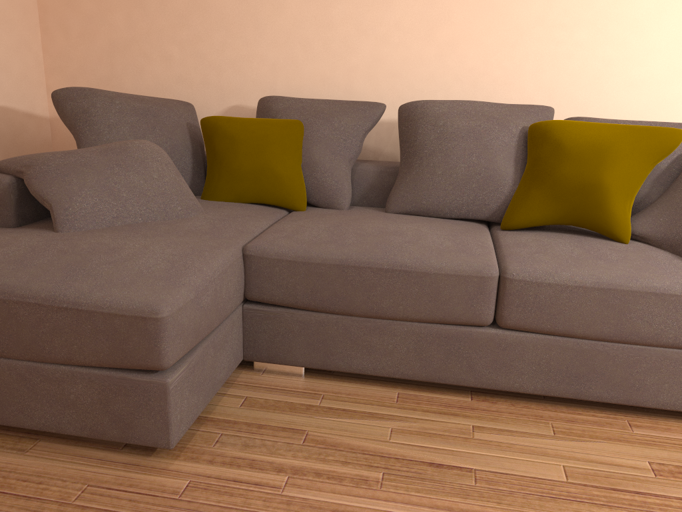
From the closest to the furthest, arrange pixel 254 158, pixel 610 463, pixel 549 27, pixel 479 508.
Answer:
1. pixel 479 508
2. pixel 610 463
3. pixel 254 158
4. pixel 549 27

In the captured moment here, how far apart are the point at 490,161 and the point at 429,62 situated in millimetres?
919

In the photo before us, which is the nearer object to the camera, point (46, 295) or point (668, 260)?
point (46, 295)

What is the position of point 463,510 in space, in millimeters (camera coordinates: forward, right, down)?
(1716, 357, 738)

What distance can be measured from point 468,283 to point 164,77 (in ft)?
8.16

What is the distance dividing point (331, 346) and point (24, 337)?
1089mm

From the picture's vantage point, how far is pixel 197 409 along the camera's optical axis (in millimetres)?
2024

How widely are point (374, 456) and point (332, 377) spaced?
21.7 inches

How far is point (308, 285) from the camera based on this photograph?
2.31 meters

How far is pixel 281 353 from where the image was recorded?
2.42m

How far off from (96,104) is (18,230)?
34.3 inches

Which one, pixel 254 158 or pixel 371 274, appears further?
pixel 254 158

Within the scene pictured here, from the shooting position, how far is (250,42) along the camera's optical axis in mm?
3532

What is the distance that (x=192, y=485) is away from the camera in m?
1.79

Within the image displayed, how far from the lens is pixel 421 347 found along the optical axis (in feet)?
7.54

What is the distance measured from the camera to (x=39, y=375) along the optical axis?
187 centimetres

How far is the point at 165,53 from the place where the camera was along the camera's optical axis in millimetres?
3646

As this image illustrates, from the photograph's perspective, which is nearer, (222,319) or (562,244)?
(222,319)

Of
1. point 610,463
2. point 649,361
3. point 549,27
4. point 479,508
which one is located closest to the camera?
point 479,508

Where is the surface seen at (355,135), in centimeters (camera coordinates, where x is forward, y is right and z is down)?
(310, 8, -64)

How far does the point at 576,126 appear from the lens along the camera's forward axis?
104 inches

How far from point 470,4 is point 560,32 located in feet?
1.67

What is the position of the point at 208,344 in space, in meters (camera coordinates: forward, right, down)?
(2.07, -0.47, 0.31)
